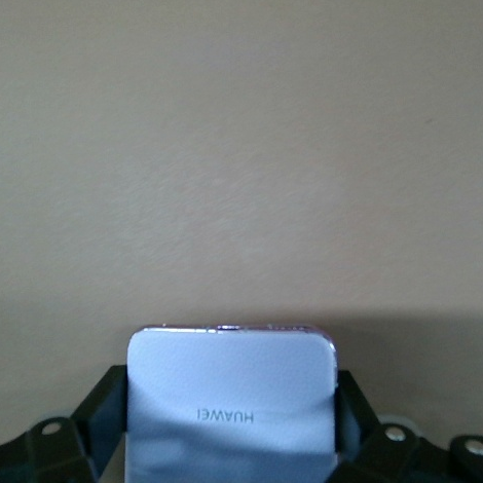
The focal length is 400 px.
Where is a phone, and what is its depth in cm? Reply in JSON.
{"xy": [232, 401], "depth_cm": 13.4}
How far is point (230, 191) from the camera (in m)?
0.16
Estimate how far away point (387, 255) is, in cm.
15.1
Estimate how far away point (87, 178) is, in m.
0.17
